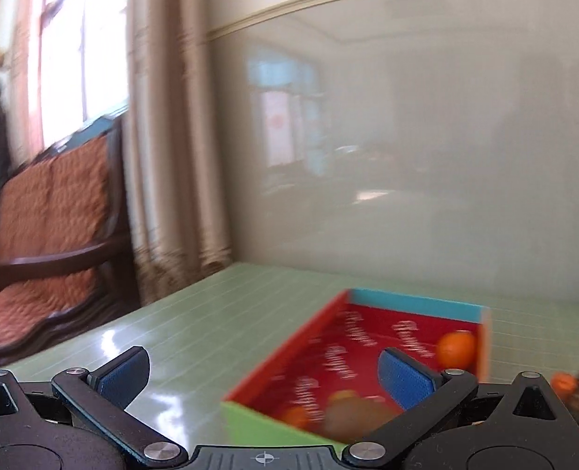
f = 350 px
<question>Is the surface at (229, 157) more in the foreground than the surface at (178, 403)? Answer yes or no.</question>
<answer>No</answer>
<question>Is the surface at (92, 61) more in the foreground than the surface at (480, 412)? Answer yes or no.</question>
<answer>No</answer>
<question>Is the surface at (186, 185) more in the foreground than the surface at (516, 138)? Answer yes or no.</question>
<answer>No</answer>
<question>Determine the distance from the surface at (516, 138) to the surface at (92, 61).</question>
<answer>1.544 metres</answer>
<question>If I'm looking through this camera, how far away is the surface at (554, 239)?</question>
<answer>0.450 metres</answer>
